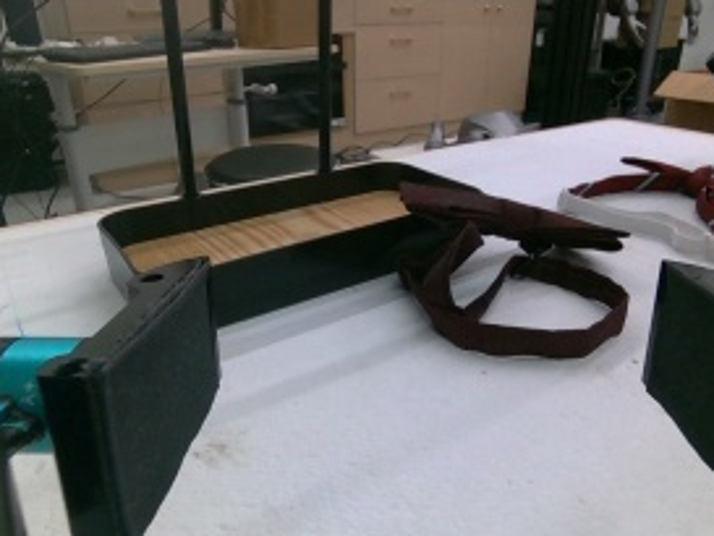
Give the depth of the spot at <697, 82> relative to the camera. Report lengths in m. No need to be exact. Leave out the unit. 2.04
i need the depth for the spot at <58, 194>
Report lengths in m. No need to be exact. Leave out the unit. 2.51
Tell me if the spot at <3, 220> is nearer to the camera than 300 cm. yes
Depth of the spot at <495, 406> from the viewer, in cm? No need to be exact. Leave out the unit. 21
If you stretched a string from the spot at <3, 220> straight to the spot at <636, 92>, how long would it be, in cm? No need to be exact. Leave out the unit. 341
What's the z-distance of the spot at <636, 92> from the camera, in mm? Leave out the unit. 3420
